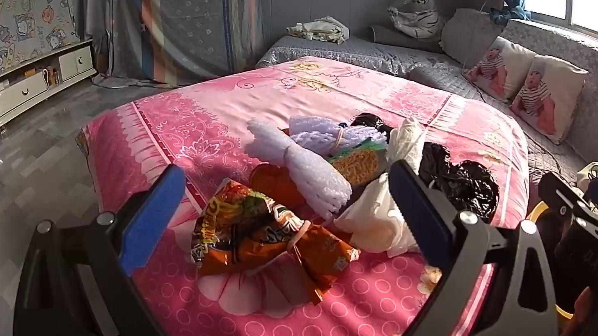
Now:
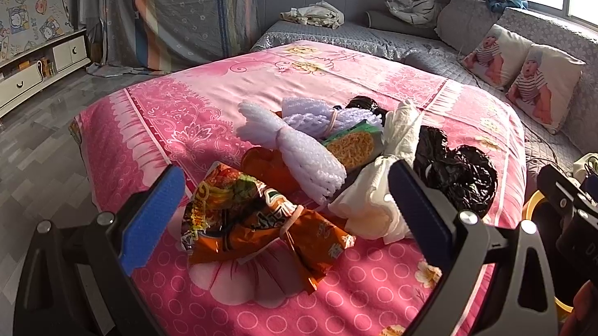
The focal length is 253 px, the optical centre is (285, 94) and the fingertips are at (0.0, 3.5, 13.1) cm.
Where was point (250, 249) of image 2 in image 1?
[259, 261]
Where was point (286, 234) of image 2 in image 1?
[293, 248]
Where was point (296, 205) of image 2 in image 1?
[303, 220]
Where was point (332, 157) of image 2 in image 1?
[338, 174]
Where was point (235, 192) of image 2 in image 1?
[245, 208]
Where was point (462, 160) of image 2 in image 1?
[465, 175]
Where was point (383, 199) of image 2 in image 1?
[387, 214]
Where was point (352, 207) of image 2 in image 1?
[357, 222]
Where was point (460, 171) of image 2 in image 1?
[462, 186]
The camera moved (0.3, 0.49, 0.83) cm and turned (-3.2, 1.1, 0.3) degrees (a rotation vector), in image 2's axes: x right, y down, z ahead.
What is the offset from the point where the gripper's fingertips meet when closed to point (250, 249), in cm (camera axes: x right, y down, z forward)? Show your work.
Match in image 1: (259, 261)
Lens distortion: too large to triangulate
Depth by eye: about 16.7 cm
Right of the camera: about -2.7 cm
Down from the camera: about 11.9 cm
Offset = (right, down, depth) - fingertips = (-2.7, 11.9, 16.7) - (0.0, 3.5, 13.1) = (-2.7, 8.4, 3.6) cm
Between the fingers? no
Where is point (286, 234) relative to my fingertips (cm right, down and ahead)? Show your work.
Match in image 1: (293, 248)
Lens distortion: too large to triangulate
Depth by eye: about 16.4 cm
Right of the camera: about 0.0 cm
Down from the camera: about 10.2 cm
Offset = (right, down, depth) - fingertips = (0.0, 10.2, 16.4) - (0.0, 3.5, 13.1) = (0.0, 6.7, 3.3) cm
Between the fingers? no
